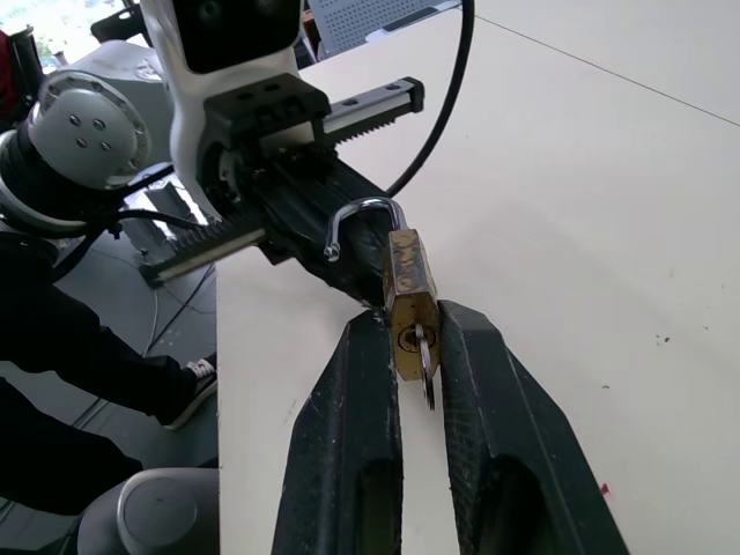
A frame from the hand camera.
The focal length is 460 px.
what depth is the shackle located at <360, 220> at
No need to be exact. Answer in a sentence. The camera is 13 cm from the shackle located at <360, 220>.
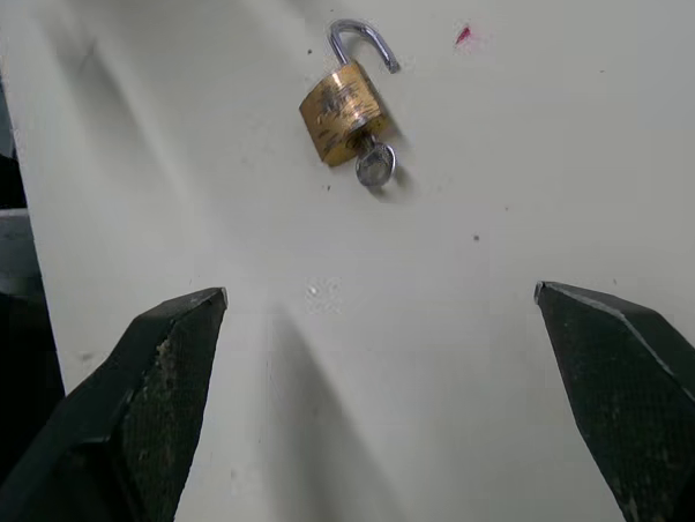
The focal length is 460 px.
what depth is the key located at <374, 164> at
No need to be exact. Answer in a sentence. The camera is 14 cm from the key located at <374, 164>.
